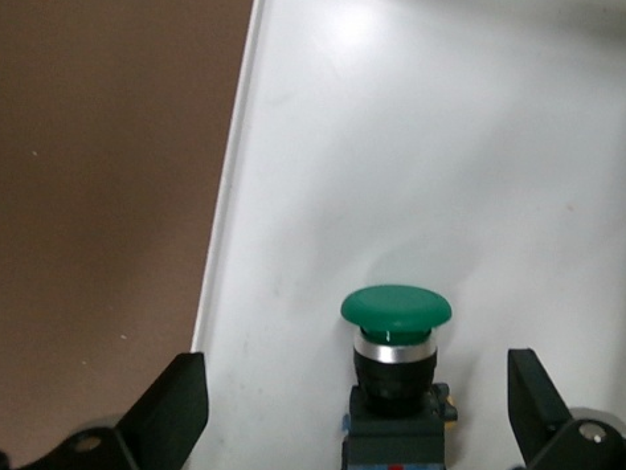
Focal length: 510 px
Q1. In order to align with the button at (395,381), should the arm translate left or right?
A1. right

